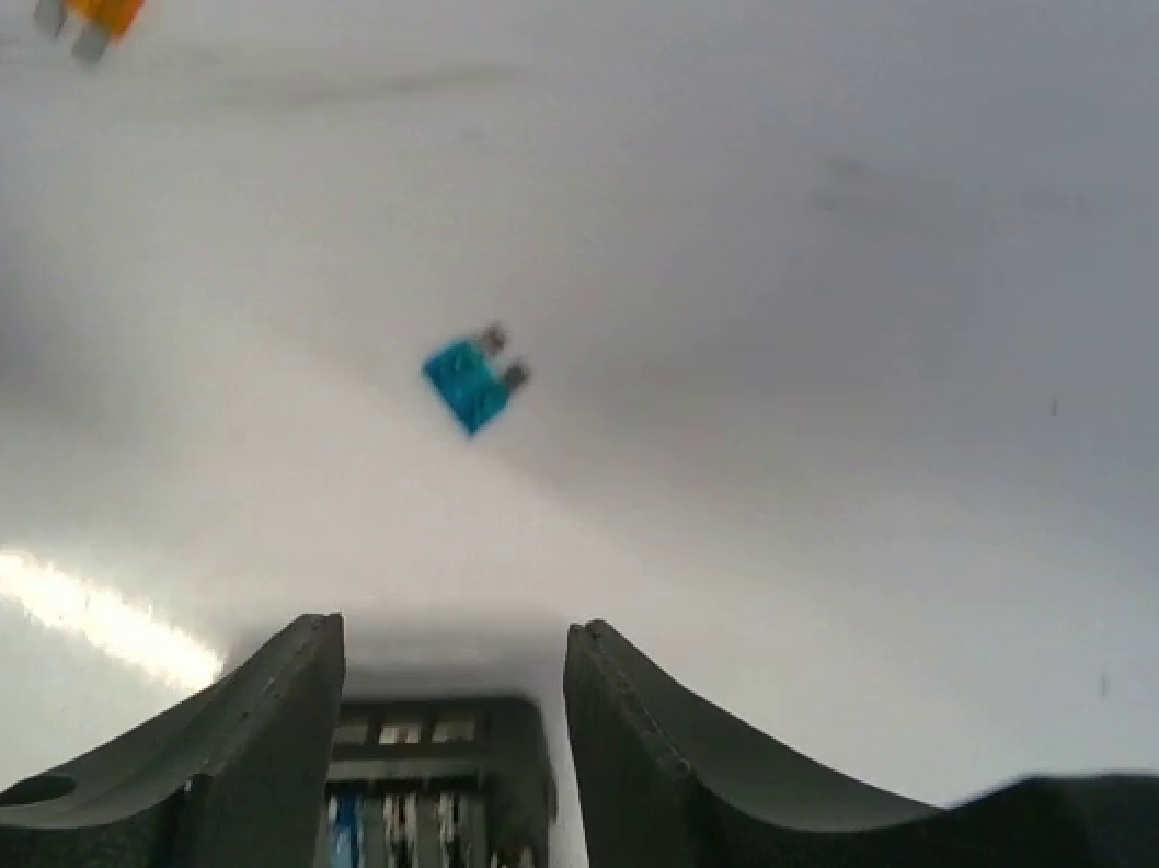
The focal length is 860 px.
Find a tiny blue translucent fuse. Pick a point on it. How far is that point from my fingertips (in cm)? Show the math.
Where the fingertips would meet: at (435, 636), depth ≈ 14.9 cm
Tiny blue translucent fuse: at (465, 373), depth ≈ 19.0 cm
Forward = object depth - fingertip depth = 19.0 - 14.9 = 4.1 cm
Right of the fingertips ≈ 0.5 cm
Down from the fingertips ≈ -5.3 cm
Distance = √(forward² + right² + down²) = √(4.1² + 0.5² + (-5.3)²) = 6.7 cm
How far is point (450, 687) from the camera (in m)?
0.214
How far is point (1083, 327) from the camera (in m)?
0.188
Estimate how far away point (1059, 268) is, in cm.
18.5
